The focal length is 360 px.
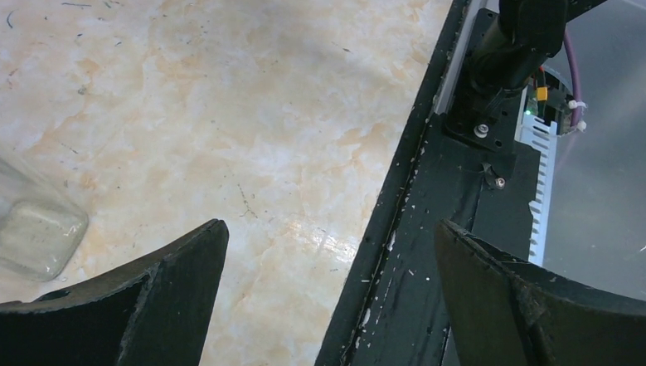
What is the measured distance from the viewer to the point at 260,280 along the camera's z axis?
261 millimetres

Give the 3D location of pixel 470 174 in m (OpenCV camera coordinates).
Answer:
(0.136, -0.008, 0.327)

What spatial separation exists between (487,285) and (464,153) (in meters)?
0.262

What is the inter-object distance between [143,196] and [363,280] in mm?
180

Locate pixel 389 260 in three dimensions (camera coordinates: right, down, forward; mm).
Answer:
(52, 61, 282)

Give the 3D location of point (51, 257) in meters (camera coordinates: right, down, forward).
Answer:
(-0.185, 0.051, 0.245)

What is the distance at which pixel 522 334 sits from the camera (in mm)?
79

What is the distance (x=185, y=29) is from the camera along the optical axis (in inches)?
13.72

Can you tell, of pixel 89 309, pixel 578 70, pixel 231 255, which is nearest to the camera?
pixel 89 309

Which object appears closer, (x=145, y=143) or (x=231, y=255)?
(x=231, y=255)

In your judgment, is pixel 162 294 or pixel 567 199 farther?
pixel 567 199

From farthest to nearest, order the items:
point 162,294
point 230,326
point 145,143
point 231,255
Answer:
point 145,143 > point 231,255 > point 230,326 > point 162,294

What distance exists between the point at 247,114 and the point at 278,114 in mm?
27

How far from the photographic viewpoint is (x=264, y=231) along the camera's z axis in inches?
10.90

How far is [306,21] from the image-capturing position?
1.248 ft

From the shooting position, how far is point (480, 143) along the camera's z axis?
0.336m

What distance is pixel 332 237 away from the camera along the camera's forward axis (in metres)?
0.284

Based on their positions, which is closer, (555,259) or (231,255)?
(231,255)

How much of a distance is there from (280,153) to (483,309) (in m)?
0.232

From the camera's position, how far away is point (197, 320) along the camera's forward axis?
0.119 m

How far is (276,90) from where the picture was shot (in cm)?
33.6

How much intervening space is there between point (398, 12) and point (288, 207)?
0.901 ft
